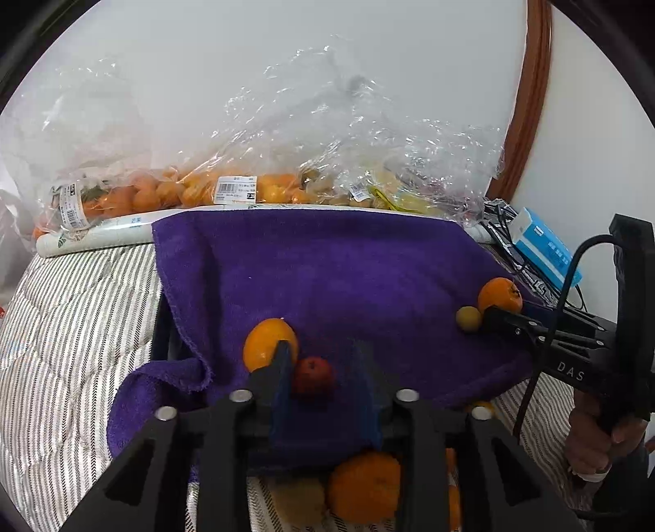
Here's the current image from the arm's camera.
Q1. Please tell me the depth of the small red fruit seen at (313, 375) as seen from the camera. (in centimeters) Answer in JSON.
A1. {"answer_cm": 13.4}

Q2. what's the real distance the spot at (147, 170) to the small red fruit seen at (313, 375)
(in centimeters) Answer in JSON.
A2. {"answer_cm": 34.3}

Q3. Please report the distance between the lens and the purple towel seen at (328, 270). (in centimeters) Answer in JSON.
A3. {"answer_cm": 23.0}

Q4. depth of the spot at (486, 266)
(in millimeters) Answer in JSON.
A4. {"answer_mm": 256}

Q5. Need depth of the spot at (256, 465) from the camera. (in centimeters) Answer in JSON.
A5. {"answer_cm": 8.7}

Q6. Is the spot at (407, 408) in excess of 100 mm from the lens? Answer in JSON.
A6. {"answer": false}

